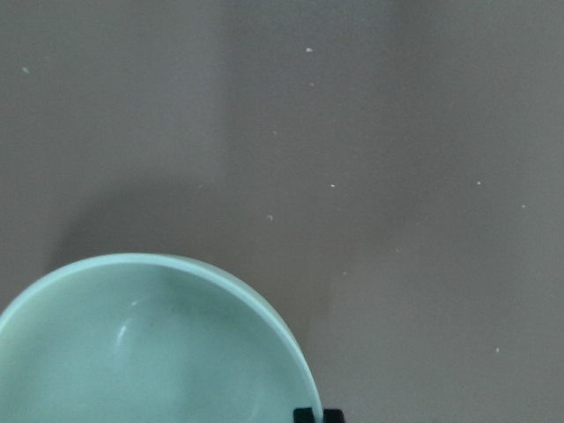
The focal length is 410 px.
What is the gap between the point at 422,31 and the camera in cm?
18.9

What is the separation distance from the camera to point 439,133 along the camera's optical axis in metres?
0.193

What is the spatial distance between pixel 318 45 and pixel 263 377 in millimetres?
158

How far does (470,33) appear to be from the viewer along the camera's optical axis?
0.619 ft

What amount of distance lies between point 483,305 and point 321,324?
0.264 ft

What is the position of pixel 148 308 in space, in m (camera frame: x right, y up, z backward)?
(-0.063, -0.046, -0.190)

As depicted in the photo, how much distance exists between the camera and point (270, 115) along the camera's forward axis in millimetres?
194

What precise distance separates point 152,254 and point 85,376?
0.062 metres

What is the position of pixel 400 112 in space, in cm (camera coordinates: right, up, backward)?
(5.6, 4.6, -19.3)

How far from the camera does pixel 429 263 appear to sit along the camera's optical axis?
0.200m

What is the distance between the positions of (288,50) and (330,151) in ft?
0.167

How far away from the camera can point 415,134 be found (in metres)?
0.194

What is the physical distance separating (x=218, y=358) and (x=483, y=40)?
0.639 feet

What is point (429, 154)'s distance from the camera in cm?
19.5

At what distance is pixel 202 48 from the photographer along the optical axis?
192mm

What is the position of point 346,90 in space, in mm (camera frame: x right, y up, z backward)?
(30, 57, -192)

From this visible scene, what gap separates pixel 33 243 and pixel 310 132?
14.8cm

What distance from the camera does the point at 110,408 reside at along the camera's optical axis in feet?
0.623
